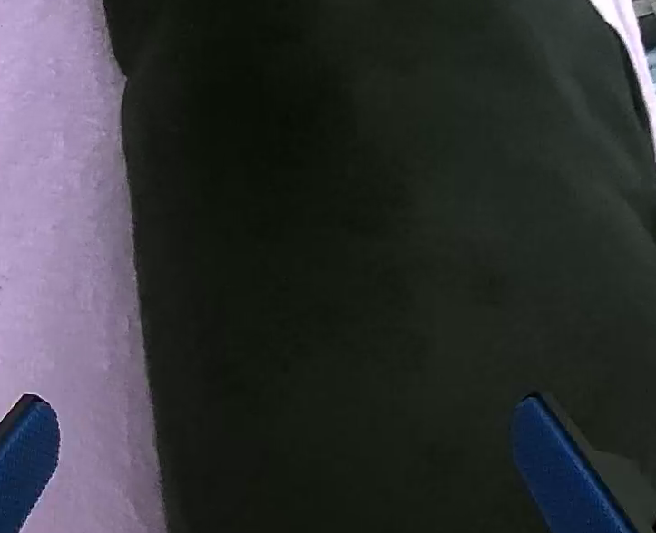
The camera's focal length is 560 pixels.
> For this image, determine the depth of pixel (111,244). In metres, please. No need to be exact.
Around 0.15 metres.
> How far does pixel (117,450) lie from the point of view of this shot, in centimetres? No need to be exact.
14 centimetres or so.
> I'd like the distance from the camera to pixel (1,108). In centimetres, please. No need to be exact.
Approximately 13 centimetres.
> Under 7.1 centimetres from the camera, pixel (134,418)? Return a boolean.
false
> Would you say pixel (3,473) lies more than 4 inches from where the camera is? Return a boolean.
false
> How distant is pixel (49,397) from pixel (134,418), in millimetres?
Around 26 millimetres.
